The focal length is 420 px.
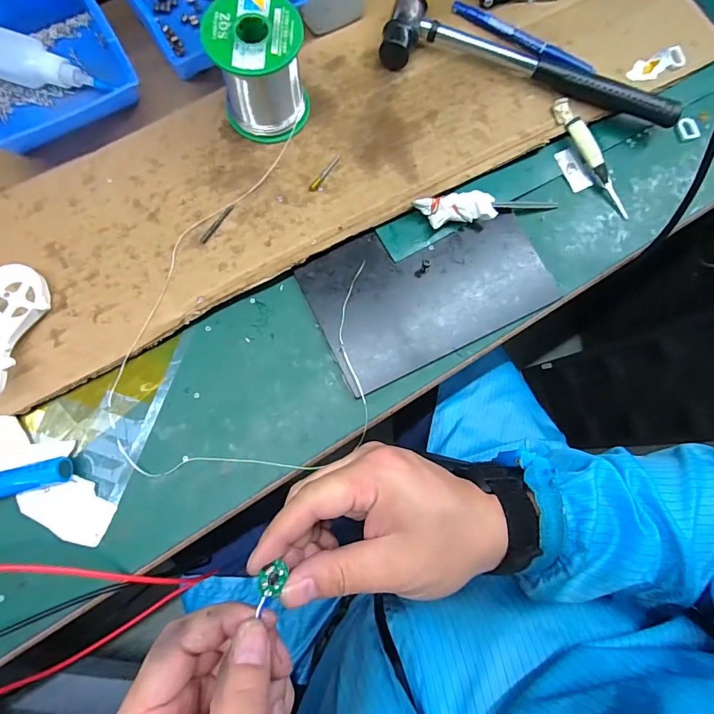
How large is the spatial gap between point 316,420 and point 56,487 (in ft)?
0.615

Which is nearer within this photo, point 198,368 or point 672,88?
point 198,368

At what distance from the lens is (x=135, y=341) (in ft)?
1.020

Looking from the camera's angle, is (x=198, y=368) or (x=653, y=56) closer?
(x=198, y=368)

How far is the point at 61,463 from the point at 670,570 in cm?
40.5

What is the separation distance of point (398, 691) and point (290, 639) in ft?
0.632

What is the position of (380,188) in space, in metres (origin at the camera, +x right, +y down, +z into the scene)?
(0.019, -0.139, 0.343)

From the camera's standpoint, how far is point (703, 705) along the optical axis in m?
0.168

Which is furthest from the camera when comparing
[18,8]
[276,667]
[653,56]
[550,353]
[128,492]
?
[550,353]

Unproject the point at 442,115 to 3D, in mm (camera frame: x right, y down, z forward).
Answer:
(73, -207, 359)

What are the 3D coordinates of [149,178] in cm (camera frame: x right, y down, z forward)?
(-16.8, -14.4, 33.7)

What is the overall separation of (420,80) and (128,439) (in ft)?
1.248

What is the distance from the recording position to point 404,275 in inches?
13.38

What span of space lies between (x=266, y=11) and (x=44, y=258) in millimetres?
243

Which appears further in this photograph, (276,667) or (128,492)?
(128,492)

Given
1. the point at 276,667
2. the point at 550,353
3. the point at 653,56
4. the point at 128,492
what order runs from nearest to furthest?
the point at 276,667 → the point at 128,492 → the point at 653,56 → the point at 550,353

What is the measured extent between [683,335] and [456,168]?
0.617 meters

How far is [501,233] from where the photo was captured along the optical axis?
0.354 metres

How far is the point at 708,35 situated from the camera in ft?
1.254

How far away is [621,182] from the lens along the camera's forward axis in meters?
0.369

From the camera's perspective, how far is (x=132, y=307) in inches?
12.49

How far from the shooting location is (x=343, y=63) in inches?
14.43

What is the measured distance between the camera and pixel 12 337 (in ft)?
0.962
